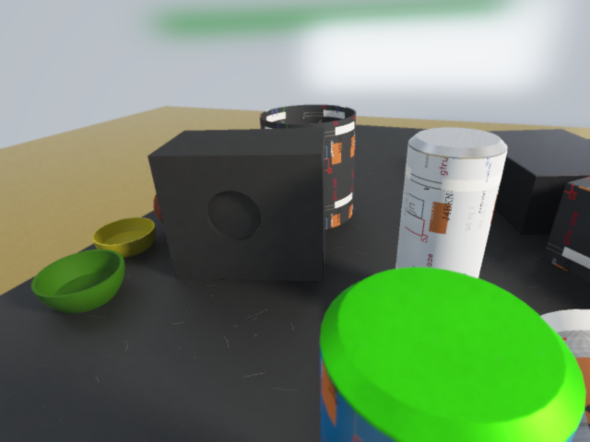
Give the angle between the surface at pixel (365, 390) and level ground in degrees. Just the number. 45
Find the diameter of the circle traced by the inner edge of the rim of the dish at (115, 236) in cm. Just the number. 5.7
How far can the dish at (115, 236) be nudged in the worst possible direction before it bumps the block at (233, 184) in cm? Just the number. 4.3
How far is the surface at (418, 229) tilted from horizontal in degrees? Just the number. 90
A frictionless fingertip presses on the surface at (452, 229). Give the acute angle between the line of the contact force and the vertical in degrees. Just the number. 90
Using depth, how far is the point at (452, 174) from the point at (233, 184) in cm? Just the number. 15.6
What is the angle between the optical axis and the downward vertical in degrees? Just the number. 63
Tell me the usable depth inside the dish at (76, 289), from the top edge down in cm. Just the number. 1.9
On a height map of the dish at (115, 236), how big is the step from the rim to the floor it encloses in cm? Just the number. 1.4
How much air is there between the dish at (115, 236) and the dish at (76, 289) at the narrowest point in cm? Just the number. 1.8
